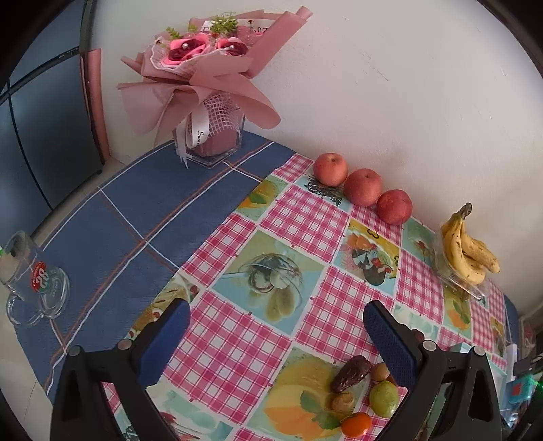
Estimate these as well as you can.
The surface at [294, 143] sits 46.8 cm from the camera.
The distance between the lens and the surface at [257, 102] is 23.3 cm.
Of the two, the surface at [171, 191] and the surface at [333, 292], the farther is the surface at [171, 191].
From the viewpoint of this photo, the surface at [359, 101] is 33.7 cm away.
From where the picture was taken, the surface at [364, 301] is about 27.4 cm away.
